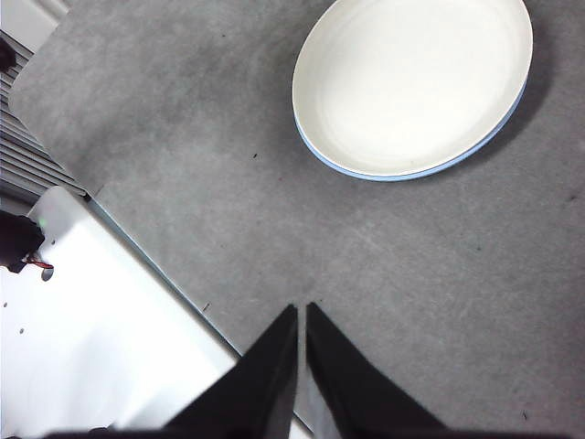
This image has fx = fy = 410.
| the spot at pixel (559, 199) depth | 300 millimeters. |
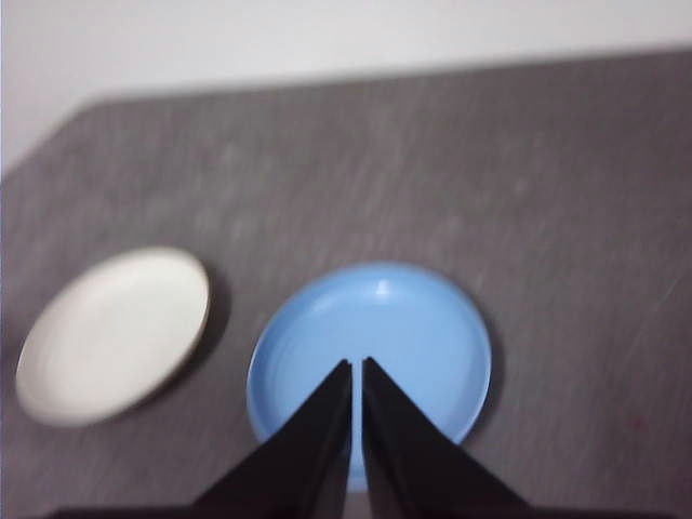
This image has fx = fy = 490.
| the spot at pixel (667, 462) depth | 321 millimeters. |
